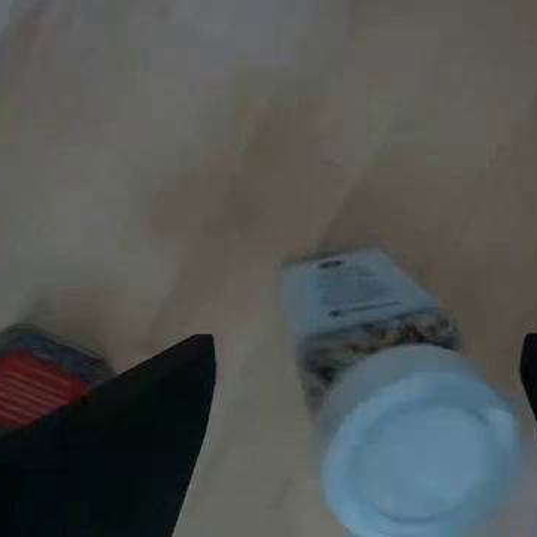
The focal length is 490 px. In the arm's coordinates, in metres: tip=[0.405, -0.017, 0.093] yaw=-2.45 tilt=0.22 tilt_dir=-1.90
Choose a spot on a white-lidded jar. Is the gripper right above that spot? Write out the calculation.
White-lidded jar: at (416, 424)
Where the gripper would land: (369, 351)
Gap right in the image ≈ 0.008 m
Gap up in the image ≈ -0.013 m
Image right, in the arm's axes = (cos(yaw), sin(yaw)) = (cos(-2.45), sin(-2.45)) = (-0.770, -0.638)
Image up, in the arm's axes = (-sin(yaw), cos(yaw)) = (0.638, -0.770)
Move = gap right · image right + gap up · image up = 0.008 · (-0.770, -0.638) + (-0.013) · (0.638, -0.770) = (-0.014, 0.005) m
Target = tip + move = (0.405, -0.017) + (-0.014, 0.005) = (0.391, -0.012) m
Distance to move = √((-0.014)² + 0.005²) = 0.015 m
Lined up (within 0.02 m)? 0.015 < 0.02, so yes
